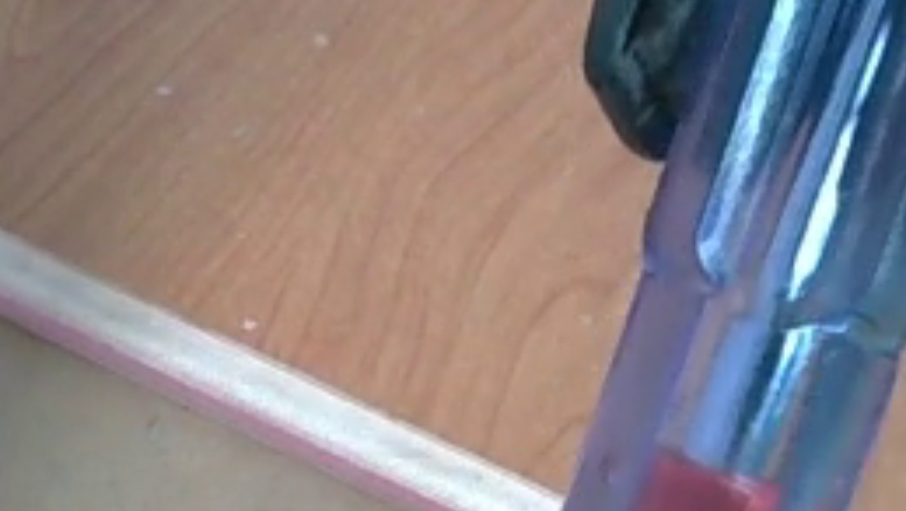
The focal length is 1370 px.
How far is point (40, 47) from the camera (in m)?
0.357
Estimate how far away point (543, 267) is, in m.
0.358
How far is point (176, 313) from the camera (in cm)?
32.7
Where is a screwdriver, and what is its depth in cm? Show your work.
Pixel: (813, 190)
Edges: (598, 405), (852, 485)
Span in pixels = sqrt((852 - 598)**2 + (485 - 405)**2) = 266 px
Real span ~ 1.8 cm
Distance = focal length * real span / span in pixels = 1370 * 1.8 / 266 = 9.3 cm
